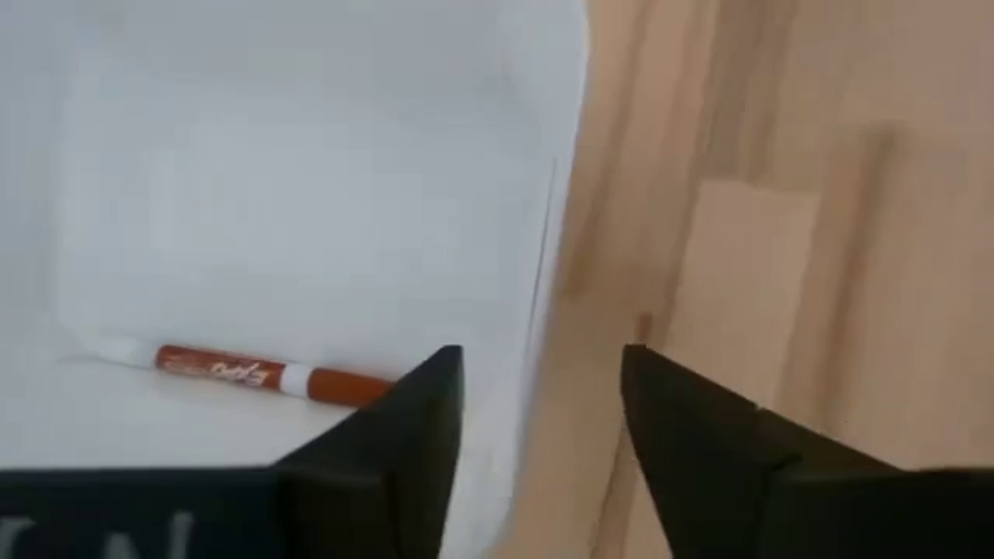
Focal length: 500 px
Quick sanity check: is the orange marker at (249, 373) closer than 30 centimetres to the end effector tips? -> yes
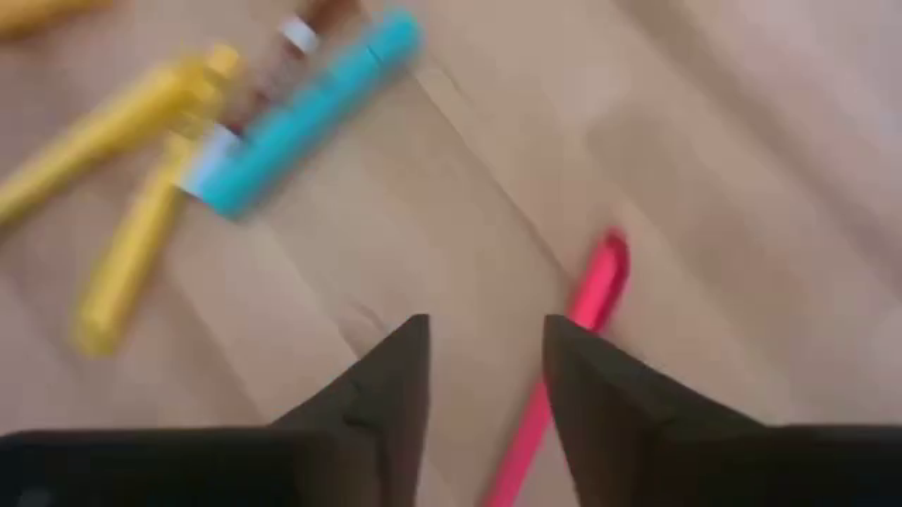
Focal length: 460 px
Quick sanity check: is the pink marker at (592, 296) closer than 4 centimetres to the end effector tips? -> no
